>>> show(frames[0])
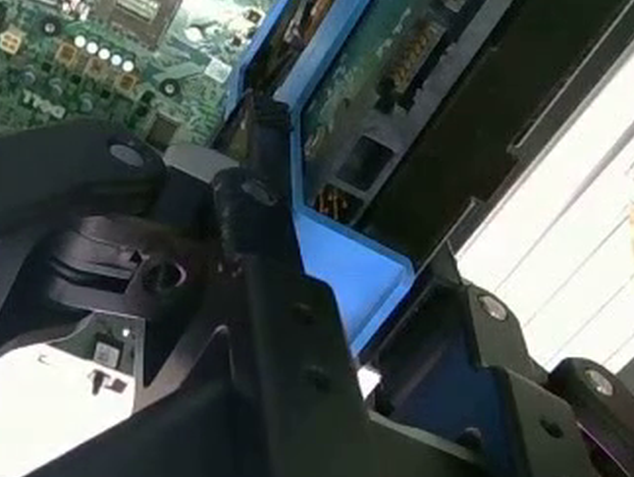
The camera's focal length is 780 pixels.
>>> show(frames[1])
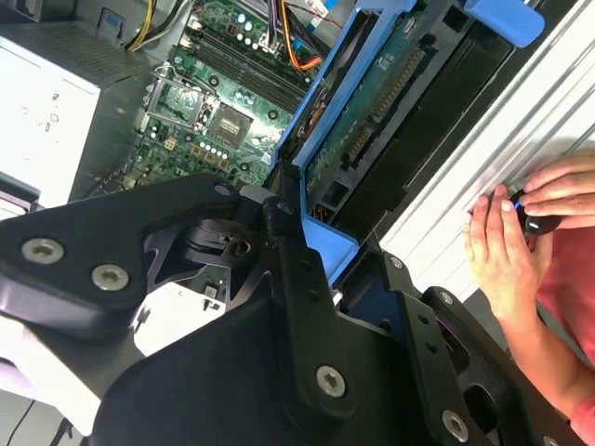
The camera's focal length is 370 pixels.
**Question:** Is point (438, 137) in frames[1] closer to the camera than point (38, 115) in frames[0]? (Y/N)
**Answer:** Y

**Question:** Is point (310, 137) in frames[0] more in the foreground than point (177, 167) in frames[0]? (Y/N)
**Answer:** N

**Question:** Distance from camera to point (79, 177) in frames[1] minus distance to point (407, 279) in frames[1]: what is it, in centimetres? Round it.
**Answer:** 21 cm

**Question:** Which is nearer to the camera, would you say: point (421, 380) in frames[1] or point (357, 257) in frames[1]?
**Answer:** point (421, 380) in frames[1]

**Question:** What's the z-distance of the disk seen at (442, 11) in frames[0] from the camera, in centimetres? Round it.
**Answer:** 12 cm

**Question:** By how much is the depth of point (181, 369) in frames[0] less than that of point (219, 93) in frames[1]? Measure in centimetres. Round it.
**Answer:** 32 cm

